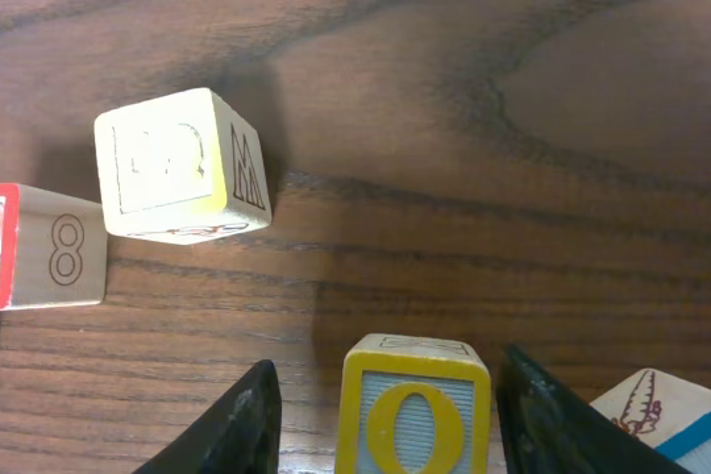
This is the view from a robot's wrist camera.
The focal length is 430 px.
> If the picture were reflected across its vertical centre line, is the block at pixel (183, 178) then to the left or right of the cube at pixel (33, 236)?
left
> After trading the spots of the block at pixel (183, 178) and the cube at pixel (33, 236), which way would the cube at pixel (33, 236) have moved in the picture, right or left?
right
